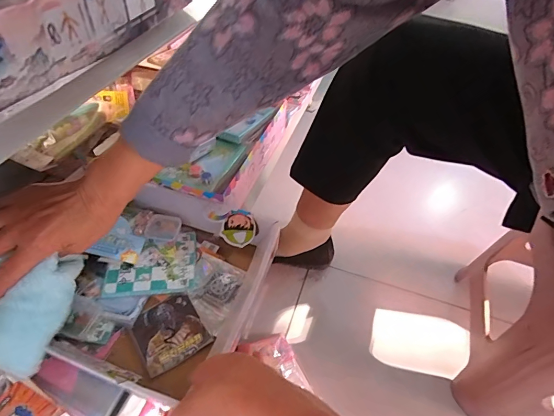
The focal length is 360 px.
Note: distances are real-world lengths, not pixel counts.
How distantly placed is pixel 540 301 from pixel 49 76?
56.6cm

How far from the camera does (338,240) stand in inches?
30.34

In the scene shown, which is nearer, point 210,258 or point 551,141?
point 551,141

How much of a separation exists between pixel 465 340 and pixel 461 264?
17.4 cm

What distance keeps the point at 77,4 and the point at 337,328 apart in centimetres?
59.6

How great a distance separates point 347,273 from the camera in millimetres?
723

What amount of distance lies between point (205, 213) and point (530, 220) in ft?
1.352

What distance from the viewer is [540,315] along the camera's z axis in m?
0.460

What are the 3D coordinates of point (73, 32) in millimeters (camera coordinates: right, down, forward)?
(-130, -111, 222)

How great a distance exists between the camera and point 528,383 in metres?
0.472

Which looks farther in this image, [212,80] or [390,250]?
[390,250]

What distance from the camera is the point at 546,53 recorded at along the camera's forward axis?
0.775ft

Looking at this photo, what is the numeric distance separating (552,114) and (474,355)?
432 millimetres

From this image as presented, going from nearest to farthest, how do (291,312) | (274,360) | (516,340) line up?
(516,340) < (274,360) < (291,312)

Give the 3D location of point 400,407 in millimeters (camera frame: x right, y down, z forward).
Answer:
(192, 311, 571)

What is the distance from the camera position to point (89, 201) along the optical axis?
352mm

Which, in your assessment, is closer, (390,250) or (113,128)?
(113,128)

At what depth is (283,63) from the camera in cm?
29.8

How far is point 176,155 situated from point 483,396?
1.741 feet

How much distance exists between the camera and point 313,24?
26.8 cm

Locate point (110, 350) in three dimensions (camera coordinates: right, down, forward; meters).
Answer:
(-0.200, 0.170, 0.419)

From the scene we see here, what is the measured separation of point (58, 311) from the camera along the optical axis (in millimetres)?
351

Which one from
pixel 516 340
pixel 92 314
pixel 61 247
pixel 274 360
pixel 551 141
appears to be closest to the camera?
pixel 551 141
